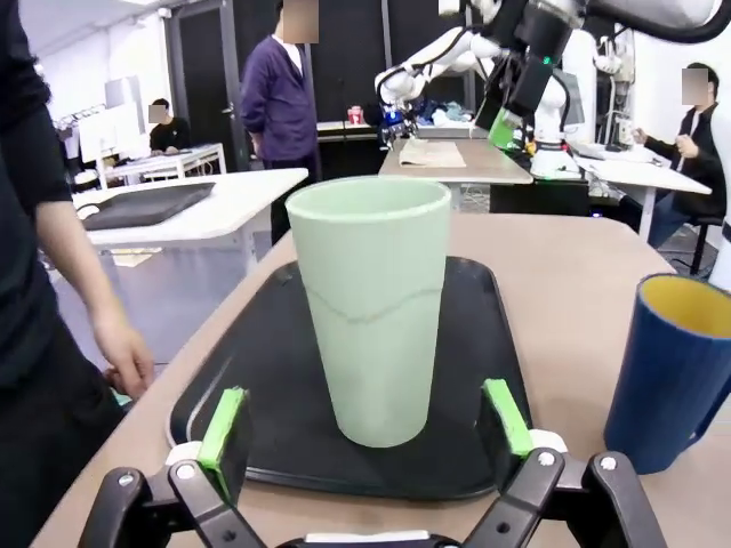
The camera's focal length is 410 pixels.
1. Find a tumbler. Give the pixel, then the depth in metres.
(368,308), 0.20 m
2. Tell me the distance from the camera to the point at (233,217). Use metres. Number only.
0.82
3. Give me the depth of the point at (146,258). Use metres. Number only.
3.10
